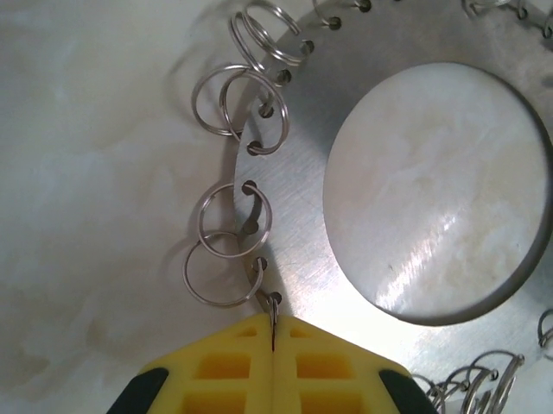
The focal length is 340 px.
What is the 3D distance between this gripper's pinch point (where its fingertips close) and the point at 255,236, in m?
0.029

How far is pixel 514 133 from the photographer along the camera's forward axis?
0.381 feet

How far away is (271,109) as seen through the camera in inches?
4.03

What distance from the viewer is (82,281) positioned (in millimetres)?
98

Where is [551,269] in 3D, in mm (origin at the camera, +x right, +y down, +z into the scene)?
(102, 22, 122)

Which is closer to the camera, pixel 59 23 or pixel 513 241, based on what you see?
pixel 59 23

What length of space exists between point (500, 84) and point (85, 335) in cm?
15.6

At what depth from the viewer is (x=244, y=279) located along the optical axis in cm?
10.5

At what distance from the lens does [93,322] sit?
9.9 centimetres

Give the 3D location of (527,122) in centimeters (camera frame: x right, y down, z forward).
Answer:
(8.9, -3.0, 11.7)

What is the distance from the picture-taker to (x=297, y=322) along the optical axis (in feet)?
0.282

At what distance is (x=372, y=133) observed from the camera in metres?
0.108

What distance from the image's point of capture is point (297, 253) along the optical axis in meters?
0.106

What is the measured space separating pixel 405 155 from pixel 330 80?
0.113 feet

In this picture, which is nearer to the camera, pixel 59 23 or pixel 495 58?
pixel 59 23

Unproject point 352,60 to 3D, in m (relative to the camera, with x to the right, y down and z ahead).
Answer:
(0.025, -0.047, 0.105)

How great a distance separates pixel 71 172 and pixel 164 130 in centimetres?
2.9

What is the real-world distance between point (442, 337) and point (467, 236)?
36mm

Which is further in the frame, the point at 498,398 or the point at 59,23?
the point at 498,398

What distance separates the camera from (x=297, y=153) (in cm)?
10.5

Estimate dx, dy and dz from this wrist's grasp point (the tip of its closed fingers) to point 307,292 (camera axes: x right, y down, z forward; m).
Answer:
(0.011, -0.008, 0.013)

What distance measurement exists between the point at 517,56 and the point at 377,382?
0.118 m

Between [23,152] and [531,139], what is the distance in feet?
0.531

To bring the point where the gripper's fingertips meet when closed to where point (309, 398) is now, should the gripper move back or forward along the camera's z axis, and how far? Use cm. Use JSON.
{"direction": "back", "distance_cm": 3.4}

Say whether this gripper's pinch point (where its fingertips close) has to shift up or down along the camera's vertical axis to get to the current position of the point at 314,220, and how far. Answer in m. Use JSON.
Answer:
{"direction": "up", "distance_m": 0.031}
